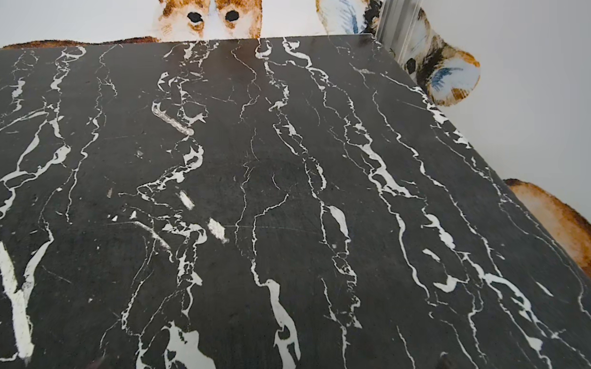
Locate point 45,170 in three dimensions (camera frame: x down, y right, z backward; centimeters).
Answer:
(-1.0, -19.0, -23.0)

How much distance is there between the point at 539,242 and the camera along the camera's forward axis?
0.236 metres

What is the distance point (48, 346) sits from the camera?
0.156 meters

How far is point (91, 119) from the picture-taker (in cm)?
27.4

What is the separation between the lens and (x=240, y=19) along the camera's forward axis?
41.7cm

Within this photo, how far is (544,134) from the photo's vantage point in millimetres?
297

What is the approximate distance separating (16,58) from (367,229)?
39.5cm

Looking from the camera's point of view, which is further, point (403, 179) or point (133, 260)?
point (403, 179)

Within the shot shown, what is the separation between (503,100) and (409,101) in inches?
3.52

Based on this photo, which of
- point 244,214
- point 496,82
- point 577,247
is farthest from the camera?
point 496,82

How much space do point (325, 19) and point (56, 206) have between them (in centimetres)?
38.7

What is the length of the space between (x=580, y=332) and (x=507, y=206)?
0.088 metres

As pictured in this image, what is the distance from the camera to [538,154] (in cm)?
30.4

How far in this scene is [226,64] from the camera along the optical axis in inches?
14.10

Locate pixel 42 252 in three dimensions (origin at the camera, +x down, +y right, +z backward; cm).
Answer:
(3.9, -15.7, -18.8)

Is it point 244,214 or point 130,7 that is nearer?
point 244,214

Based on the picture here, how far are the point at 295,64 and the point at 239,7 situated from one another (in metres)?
0.115

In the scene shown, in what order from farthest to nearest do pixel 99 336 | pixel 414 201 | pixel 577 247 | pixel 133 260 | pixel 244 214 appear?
1. pixel 577 247
2. pixel 414 201
3. pixel 244 214
4. pixel 133 260
5. pixel 99 336

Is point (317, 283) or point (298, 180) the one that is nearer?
point (317, 283)

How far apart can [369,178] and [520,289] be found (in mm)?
118

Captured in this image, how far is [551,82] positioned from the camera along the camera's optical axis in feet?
0.946

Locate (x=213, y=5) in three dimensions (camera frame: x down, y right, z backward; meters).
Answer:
(-0.209, -0.103, -0.398)

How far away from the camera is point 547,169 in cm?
29.7
